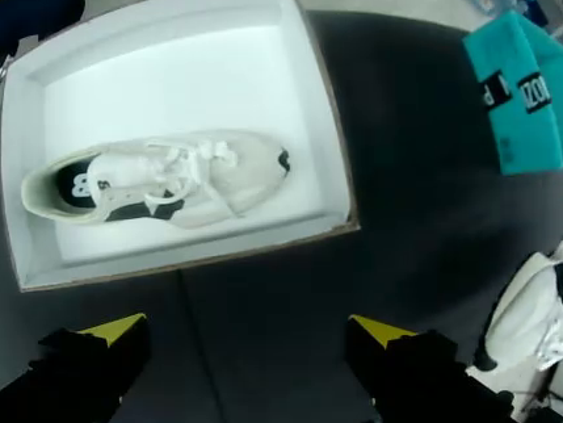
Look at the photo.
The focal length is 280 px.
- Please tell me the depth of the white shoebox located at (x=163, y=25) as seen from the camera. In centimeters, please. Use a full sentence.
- The camera sees the white shoebox located at (x=163, y=25) at a depth of 26.9 centimeters.
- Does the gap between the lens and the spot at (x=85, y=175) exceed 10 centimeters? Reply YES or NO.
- YES
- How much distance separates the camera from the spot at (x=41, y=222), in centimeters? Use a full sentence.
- The z-distance from the camera to the spot at (x=41, y=222) is 25.7 centimeters.
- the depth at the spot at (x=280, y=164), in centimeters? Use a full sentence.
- The spot at (x=280, y=164) is at a depth of 29.0 centimeters.
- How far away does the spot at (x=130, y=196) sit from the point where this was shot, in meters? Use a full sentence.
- The z-distance from the camera to the spot at (x=130, y=196) is 0.230 meters.
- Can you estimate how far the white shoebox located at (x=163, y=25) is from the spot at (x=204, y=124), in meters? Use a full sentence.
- The distance separating the spot at (x=204, y=124) and the white shoebox located at (x=163, y=25) is roughly 0.146 meters.
